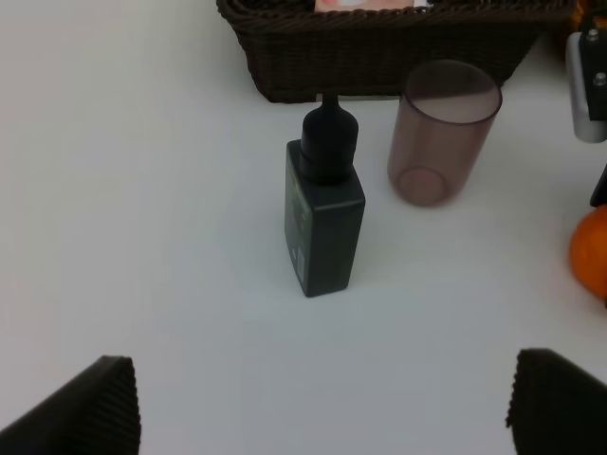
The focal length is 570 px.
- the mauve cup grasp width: 6.5 centimeters.
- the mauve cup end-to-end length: 11.2 centimeters.
